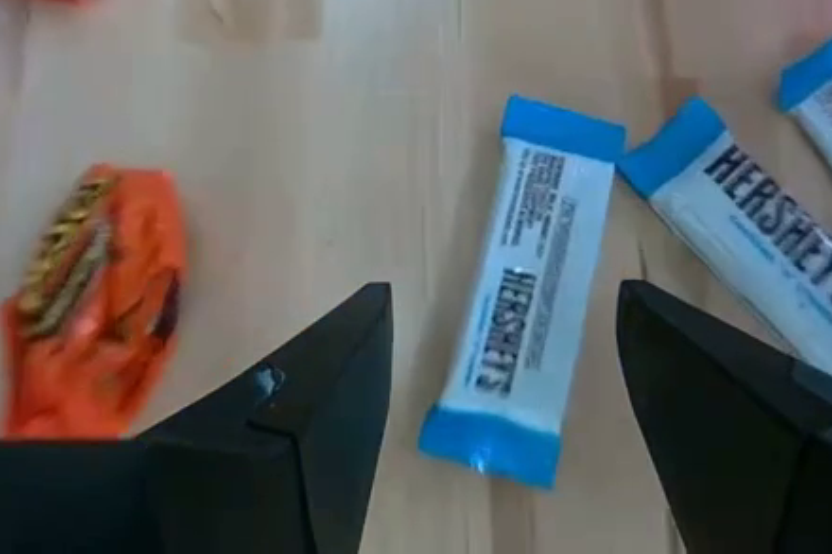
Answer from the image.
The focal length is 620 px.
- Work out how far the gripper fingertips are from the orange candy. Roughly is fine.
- My estimate: 10 cm.
